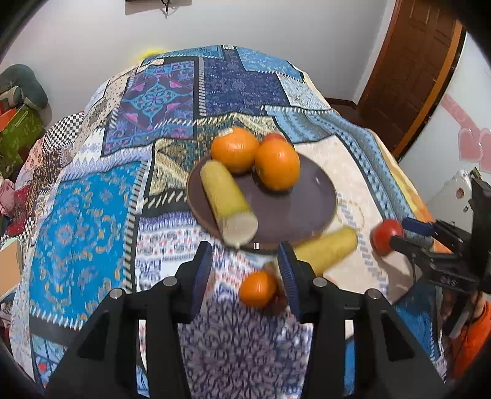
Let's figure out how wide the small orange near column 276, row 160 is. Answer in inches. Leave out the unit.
2.1
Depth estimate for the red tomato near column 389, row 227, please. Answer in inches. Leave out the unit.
7.5
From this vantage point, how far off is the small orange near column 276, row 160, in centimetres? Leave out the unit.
21.3
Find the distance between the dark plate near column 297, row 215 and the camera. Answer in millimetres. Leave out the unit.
225
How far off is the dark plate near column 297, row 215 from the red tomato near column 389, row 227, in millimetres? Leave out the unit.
128
